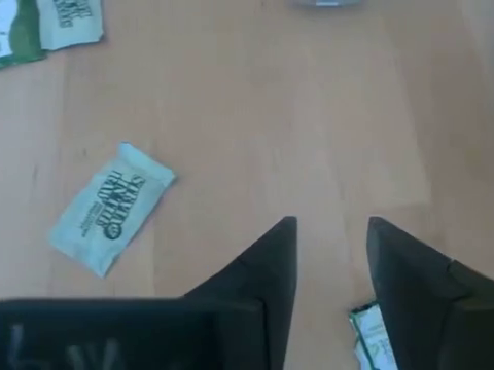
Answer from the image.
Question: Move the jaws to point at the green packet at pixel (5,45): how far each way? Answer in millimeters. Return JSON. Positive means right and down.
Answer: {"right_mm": -171, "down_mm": -63}

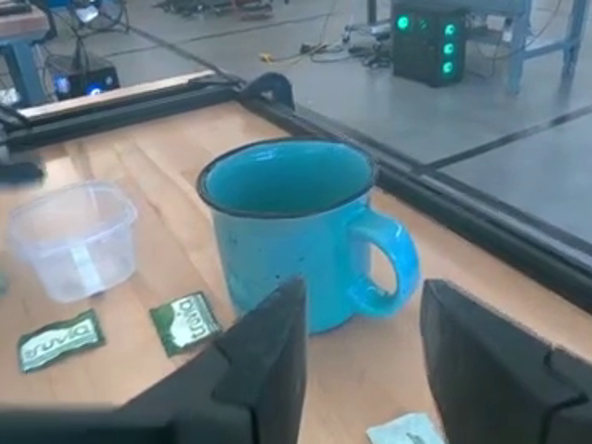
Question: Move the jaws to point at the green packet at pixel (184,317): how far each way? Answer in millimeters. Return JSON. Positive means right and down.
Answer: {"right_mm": -101, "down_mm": 128}

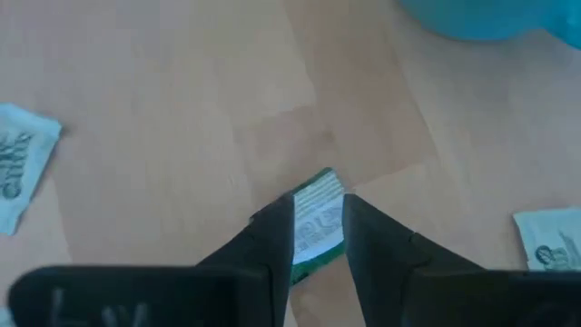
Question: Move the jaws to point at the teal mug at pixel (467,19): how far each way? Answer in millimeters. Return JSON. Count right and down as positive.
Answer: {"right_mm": 74, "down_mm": -71}

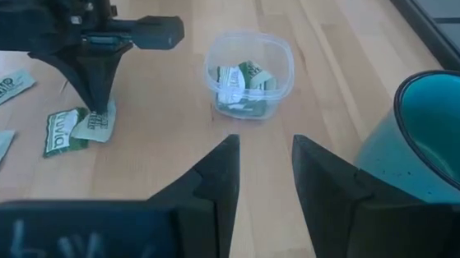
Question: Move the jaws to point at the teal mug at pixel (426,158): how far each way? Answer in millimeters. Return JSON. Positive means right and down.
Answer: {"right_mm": 109, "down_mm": 34}

